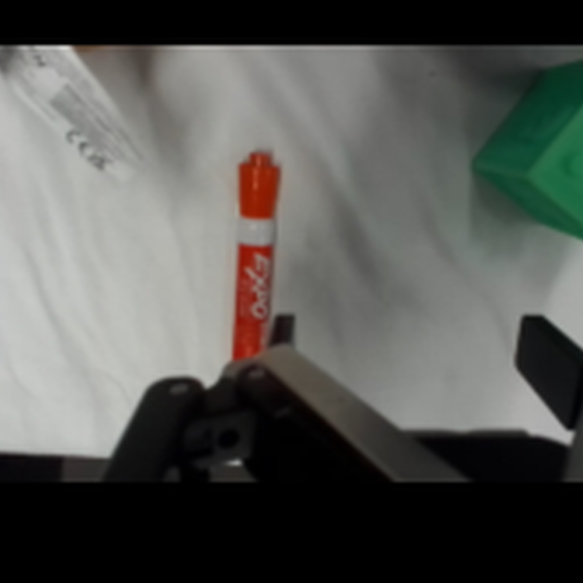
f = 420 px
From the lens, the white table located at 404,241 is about 21.0 cm away.
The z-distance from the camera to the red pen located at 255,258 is 20.0 cm.
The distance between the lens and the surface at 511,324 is 22.6 cm.
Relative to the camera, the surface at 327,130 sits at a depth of 19.2 cm.
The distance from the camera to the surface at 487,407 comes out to 24.5 cm.
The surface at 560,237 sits 20.9 cm from the camera.
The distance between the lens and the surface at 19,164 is 19.8 cm.
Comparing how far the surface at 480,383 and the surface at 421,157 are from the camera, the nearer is the surface at 421,157.
